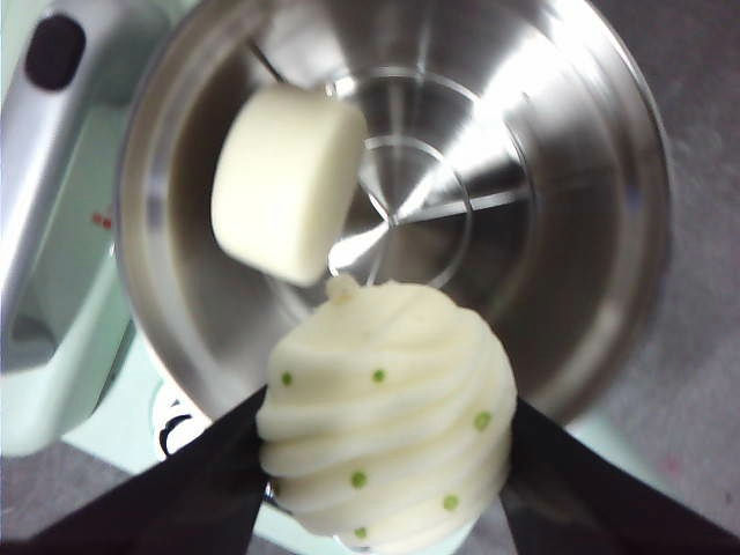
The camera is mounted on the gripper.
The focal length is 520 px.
1. Relative to the smooth bun @ (x=286, y=185), how far left/right, up/down and forward/back is the ridged bun @ (x=386, y=413), using the camera's directions?
A. 2.9 cm to the right / 5.1 cm down / 6.3 cm back B. 2.9 cm to the right / 5.1 cm up / 6.3 cm back C. 2.9 cm to the left / 5.1 cm down / 6.3 cm back D. 2.9 cm to the left / 5.1 cm up / 6.3 cm back
A. 2.9 cm to the right / 5.1 cm down / 6.3 cm back
2. Is the smooth bun @ (x=286, y=185) more than 7.7 cm wide from edge to edge?
A. No B. Yes
A. No
